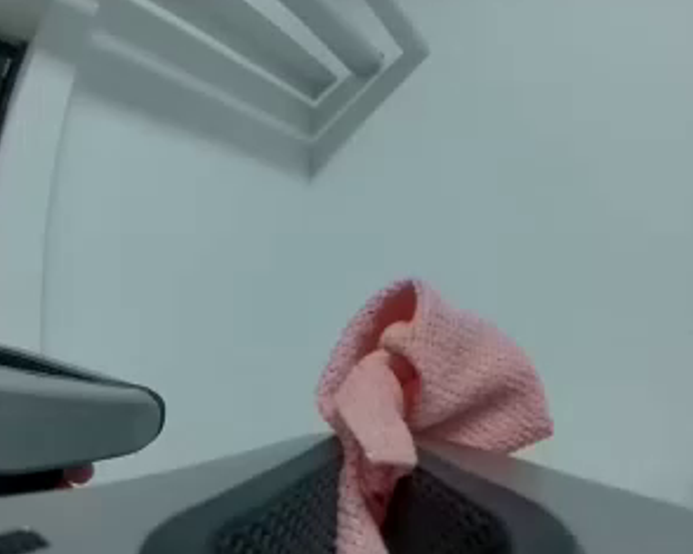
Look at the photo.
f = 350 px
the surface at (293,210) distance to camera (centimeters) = 136.0
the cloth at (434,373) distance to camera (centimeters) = 9.8
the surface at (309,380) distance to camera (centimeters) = 139.0
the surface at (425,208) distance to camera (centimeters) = 116.5
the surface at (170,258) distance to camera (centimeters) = 93.9
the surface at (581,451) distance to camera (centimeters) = 86.3
